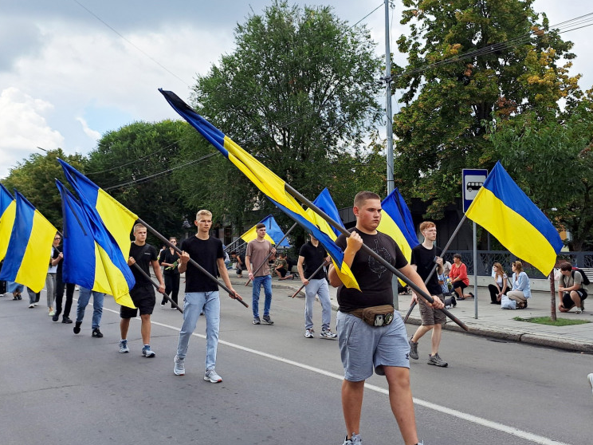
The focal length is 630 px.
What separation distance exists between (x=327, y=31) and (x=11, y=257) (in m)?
21.9

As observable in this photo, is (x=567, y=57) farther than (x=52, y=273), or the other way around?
(x=567, y=57)

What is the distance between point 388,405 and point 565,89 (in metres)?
23.5

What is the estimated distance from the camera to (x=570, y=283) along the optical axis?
13.9m

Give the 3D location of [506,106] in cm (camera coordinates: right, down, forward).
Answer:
(897, -496, 2617)

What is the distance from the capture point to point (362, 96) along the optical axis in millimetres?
31537

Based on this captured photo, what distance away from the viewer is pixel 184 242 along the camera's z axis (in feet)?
24.5

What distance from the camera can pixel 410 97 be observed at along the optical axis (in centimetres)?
2981

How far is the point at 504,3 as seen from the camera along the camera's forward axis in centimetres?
2564

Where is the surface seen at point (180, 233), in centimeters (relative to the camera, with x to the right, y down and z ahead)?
(-922, 84, 5069)

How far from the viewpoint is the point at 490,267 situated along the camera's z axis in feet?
68.2

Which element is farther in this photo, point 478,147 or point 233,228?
point 233,228

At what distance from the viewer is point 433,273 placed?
7.74 meters

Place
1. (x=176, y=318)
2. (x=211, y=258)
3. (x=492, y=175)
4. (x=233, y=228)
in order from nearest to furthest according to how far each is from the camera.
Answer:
(x=211, y=258), (x=492, y=175), (x=176, y=318), (x=233, y=228)

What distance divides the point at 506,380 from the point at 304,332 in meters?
4.72

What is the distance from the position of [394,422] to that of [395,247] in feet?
5.47

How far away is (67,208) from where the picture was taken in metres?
9.02

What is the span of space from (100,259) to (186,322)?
5.12ft

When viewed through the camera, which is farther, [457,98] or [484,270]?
[457,98]

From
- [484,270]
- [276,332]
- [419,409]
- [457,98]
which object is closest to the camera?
[419,409]

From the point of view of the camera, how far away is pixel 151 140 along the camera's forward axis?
4988 centimetres

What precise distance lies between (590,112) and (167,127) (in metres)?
36.3

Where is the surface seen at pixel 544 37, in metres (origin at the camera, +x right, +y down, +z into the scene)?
(10.55, -7.89, 25.89)
